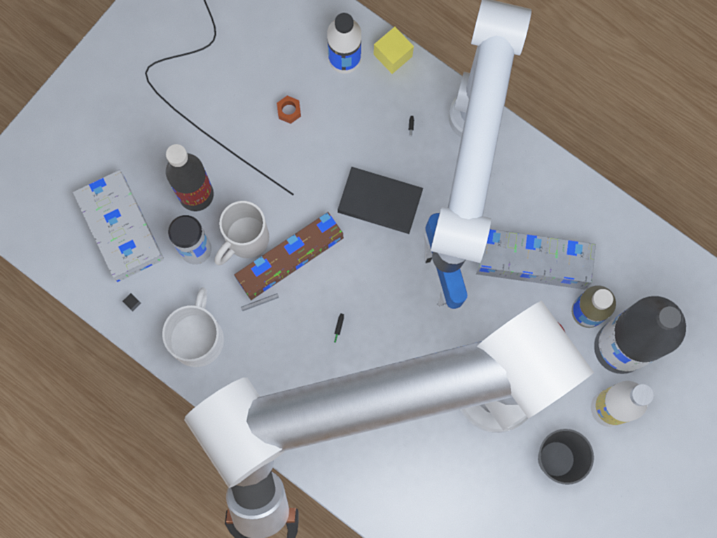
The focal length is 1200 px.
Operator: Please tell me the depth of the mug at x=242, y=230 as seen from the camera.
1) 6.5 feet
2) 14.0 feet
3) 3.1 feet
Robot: 1) 6.5 feet
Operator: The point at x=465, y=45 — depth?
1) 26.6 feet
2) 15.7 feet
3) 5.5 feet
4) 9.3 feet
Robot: 4) 9.3 feet
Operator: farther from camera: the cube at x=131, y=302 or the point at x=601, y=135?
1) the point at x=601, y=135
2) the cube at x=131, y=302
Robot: 1) the point at x=601, y=135
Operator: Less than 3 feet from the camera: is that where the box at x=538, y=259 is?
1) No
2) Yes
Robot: 1) No
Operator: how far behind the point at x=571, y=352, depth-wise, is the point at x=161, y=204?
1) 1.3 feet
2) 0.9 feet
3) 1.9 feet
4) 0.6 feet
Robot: 3) 1.9 feet
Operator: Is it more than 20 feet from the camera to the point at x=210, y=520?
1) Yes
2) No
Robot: 2) No
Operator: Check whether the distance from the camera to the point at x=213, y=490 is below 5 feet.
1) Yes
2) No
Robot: 2) No
